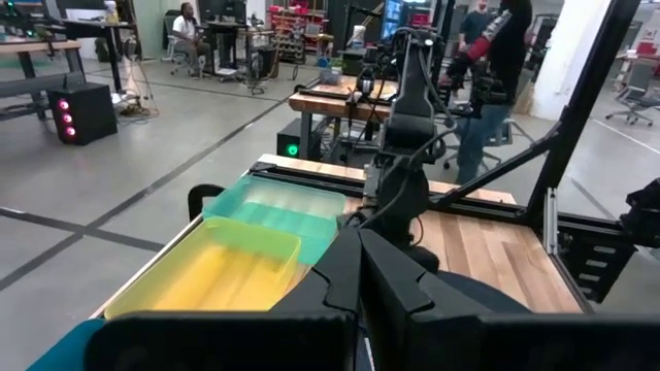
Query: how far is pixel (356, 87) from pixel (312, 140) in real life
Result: Around 45 centimetres
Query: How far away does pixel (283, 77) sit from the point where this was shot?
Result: Around 531 centimetres
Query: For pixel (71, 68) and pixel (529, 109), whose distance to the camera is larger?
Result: Pixel (529, 109)
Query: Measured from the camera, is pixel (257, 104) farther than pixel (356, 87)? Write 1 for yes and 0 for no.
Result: 1
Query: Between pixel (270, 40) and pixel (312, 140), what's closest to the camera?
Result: Pixel (312, 140)
